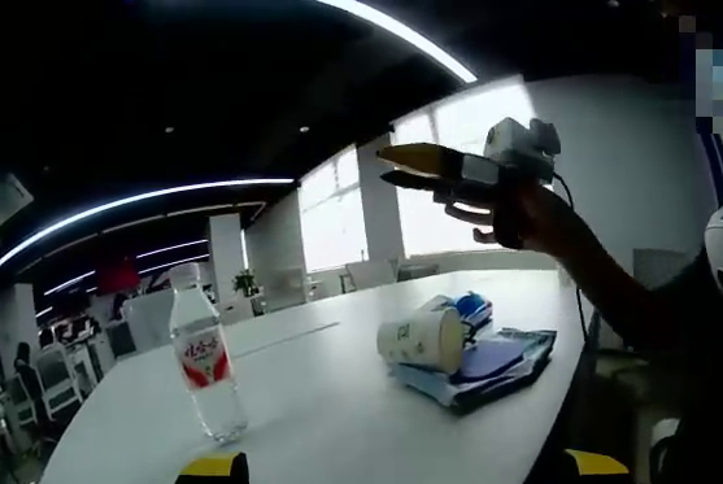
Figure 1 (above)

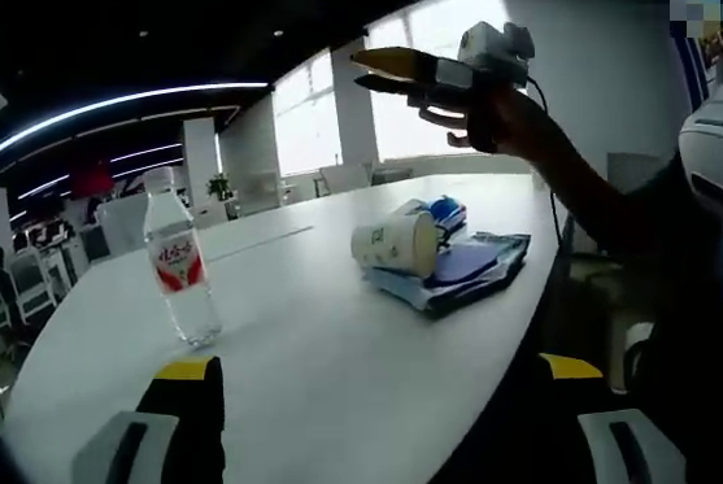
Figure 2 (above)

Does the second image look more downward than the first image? yes
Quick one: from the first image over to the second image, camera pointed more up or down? down
